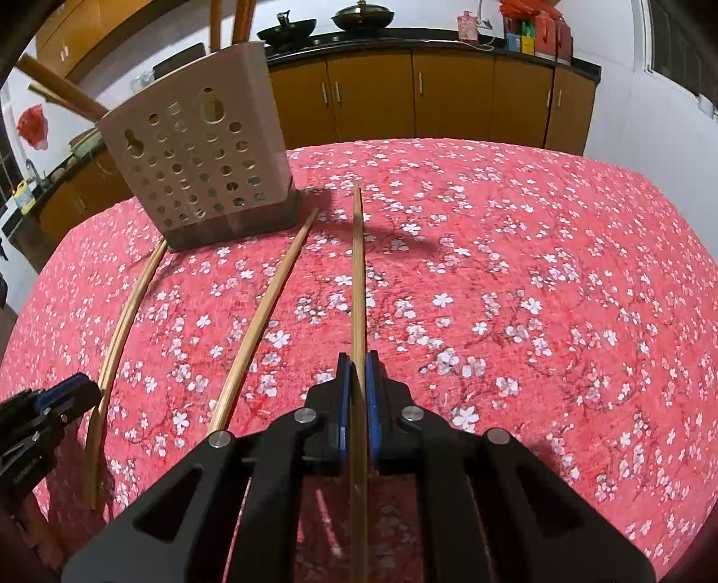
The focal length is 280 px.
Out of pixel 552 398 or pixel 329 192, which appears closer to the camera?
pixel 552 398

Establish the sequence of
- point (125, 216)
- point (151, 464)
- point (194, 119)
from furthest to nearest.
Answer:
1. point (125, 216)
2. point (194, 119)
3. point (151, 464)

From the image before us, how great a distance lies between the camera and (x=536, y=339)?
126 mm

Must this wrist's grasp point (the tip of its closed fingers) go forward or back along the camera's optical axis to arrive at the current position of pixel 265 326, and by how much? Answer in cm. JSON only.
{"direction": "forward", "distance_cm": 2.1}

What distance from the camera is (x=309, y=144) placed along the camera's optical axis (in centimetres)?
120.7

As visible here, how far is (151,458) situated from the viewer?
0.100 meters

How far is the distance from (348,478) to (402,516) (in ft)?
0.095

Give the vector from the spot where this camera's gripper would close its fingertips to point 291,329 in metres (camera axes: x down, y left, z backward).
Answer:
(-0.016, 0.038, -0.019)

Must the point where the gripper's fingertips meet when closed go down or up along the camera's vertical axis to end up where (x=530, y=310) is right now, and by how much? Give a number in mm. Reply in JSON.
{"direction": "up", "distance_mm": 26}

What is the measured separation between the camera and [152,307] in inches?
6.69

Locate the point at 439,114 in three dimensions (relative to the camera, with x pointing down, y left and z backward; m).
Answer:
(-0.858, -0.390, -1.100)

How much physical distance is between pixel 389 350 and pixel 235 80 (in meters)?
0.175

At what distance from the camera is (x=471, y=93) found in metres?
0.999

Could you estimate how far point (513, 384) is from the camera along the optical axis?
113 mm

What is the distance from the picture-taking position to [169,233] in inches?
7.77

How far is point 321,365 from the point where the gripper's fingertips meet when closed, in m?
0.020

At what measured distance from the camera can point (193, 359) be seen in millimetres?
139

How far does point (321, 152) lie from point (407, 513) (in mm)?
334

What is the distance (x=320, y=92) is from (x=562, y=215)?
1.208 m

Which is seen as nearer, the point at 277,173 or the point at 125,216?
the point at 277,173

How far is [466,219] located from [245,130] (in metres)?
0.167

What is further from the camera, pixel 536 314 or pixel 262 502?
pixel 536 314

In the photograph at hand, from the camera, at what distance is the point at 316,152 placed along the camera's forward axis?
29.6 centimetres

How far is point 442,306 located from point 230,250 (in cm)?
15.9

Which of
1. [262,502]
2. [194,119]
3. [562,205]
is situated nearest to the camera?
[262,502]

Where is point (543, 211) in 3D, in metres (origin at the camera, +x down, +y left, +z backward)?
(-0.071, -0.162, -0.197)

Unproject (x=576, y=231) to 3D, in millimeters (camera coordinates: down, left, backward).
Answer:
(-51, -185, -178)
